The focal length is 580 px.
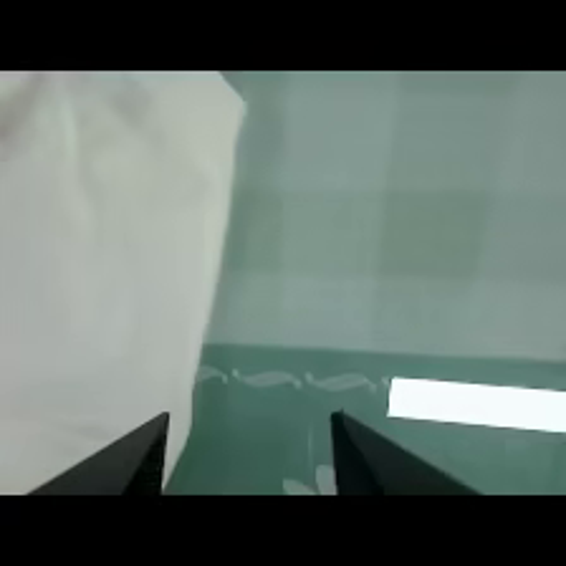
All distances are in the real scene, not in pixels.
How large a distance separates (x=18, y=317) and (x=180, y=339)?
0.084m

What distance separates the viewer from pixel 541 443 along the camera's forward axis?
284 mm

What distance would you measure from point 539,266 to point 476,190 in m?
0.044

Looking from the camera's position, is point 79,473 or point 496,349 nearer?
point 79,473

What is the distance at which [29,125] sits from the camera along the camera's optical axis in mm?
245

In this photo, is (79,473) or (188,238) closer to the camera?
(79,473)

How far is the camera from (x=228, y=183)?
0.246 m

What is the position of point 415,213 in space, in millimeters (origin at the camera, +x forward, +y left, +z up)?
(241, -71, 42)

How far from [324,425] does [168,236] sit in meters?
0.127

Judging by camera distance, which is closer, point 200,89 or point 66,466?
point 200,89

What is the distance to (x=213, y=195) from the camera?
24.9 centimetres

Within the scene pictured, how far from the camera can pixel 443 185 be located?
234 mm

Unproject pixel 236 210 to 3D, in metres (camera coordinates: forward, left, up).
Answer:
(0.251, 0.004, 0.045)

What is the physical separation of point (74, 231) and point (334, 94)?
130 millimetres

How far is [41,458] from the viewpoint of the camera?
34.2 cm

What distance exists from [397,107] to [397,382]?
0.129 meters

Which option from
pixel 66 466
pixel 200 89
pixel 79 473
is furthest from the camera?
pixel 66 466

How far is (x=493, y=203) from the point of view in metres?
0.235

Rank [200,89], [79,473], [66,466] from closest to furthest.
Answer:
[79,473], [200,89], [66,466]

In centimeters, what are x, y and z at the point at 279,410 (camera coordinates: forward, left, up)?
(29.9, -1.7, -4.9)

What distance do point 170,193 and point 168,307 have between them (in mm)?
56

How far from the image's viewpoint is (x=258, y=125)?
233 millimetres

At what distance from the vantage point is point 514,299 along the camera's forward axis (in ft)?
0.829
